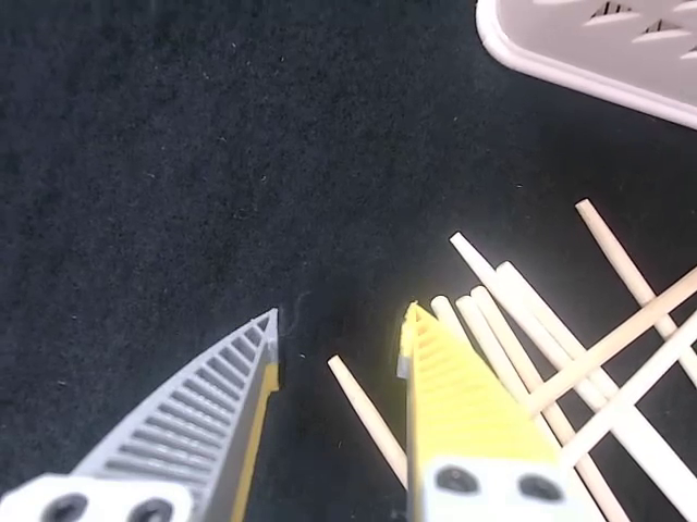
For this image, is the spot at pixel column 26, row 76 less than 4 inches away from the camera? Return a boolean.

false

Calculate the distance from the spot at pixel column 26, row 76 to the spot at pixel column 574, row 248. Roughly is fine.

7 inches

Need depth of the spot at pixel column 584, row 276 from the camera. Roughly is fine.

6 inches

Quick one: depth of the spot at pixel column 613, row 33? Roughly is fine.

6 inches

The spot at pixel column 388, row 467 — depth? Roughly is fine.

6 inches

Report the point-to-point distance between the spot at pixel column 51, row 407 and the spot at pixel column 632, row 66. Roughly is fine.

8 inches

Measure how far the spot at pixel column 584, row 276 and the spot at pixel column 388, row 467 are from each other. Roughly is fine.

3 inches

